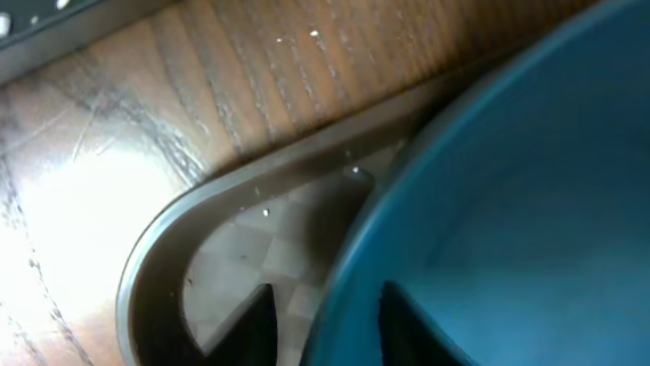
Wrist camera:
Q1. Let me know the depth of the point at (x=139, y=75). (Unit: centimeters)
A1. about 10.0 centimeters

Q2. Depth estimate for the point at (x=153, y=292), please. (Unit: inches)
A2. about 4.4 inches

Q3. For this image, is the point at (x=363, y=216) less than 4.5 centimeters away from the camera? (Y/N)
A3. N

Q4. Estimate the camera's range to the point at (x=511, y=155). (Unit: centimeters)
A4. about 10.3 centimeters

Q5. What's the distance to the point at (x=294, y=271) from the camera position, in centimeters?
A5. about 11.9 centimeters

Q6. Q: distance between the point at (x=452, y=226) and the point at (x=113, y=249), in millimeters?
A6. about 101 millimeters

